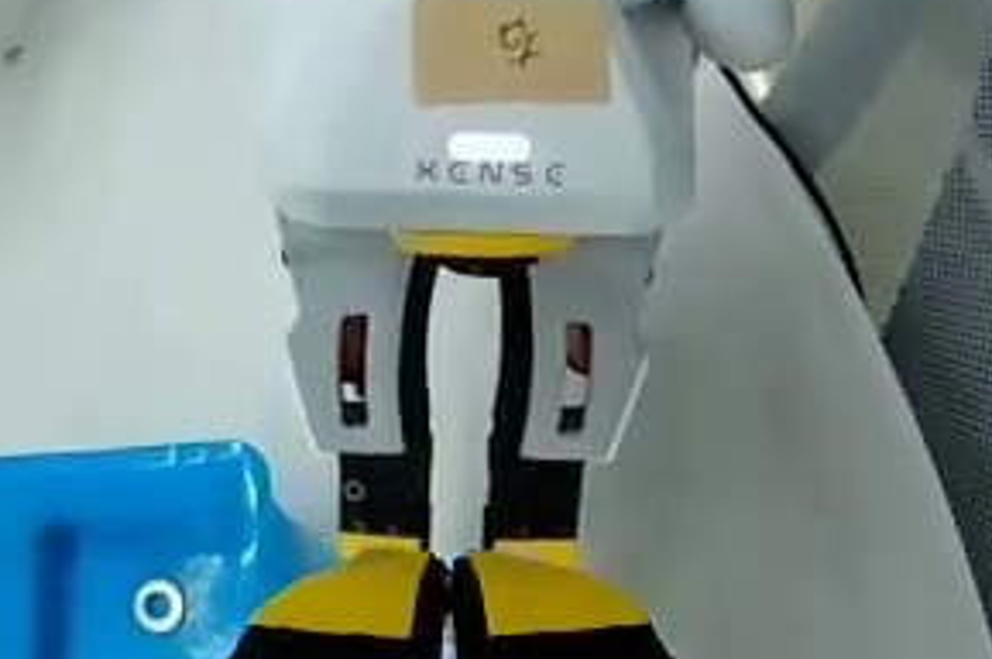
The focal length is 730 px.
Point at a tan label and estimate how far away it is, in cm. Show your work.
Location: (485, 42)
Edges: (413, 48), (609, 48)
Size in pixels = 609 − 413 = 196 px
True size ≈ 2.5 cm
Depth = focal length × true size / size in pixels = 730 × 2.5 / 196 = 9.3 cm
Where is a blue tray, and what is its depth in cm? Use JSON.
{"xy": [104, 574], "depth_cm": 22.6}
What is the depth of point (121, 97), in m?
0.420
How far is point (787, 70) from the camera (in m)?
0.342
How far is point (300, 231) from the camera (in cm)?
15.7
